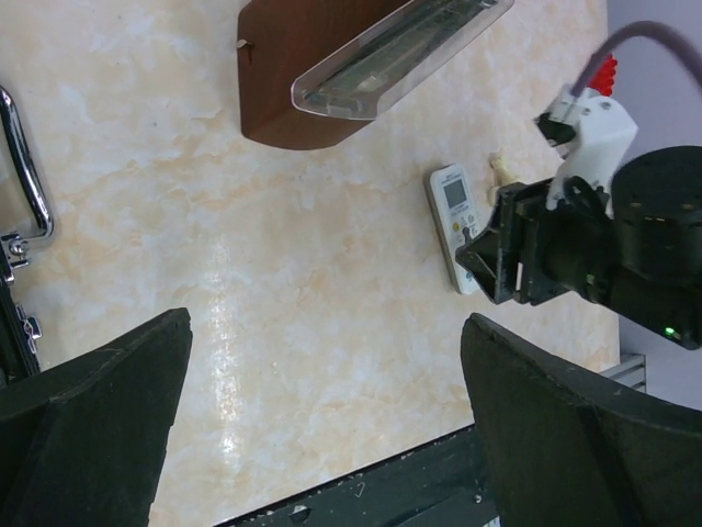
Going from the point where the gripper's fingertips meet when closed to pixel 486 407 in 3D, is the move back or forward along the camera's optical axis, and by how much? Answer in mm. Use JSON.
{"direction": "back", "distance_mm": 24}

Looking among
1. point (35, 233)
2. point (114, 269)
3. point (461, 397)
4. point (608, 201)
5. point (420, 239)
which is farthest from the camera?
point (461, 397)

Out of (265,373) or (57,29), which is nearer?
(57,29)

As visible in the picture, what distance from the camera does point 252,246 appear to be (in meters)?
0.370

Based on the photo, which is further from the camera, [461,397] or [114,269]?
[461,397]

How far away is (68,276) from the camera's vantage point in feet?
0.952

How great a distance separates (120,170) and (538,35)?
0.553m

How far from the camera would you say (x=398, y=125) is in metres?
0.468

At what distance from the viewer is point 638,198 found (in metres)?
0.257

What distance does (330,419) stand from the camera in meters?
0.416

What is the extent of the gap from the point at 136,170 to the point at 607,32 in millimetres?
738

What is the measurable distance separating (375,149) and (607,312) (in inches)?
19.23

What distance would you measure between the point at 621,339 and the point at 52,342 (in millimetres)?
838

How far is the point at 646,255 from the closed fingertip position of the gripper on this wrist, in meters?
0.209

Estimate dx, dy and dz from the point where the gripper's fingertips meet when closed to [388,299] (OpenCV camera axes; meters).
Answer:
(0.045, 0.015, 0.310)

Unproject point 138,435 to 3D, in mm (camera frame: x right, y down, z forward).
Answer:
(-50, 41, 109)

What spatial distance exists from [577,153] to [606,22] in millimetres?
550

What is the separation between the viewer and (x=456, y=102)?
52.1 cm

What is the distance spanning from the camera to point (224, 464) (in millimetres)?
355

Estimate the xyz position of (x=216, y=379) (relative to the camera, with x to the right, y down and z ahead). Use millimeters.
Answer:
(-102, 87, 352)

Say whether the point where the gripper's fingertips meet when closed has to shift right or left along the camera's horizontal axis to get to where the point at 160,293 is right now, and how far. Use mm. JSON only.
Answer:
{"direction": "left", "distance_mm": 125}

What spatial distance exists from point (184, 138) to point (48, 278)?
0.132m

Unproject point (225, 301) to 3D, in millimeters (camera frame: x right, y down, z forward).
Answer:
(-96, 29, 356)

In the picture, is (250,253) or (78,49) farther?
(250,253)

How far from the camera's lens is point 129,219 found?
0.314 metres

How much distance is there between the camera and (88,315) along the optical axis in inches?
11.70

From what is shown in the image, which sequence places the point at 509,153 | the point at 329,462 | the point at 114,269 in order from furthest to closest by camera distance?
the point at 509,153 > the point at 329,462 > the point at 114,269
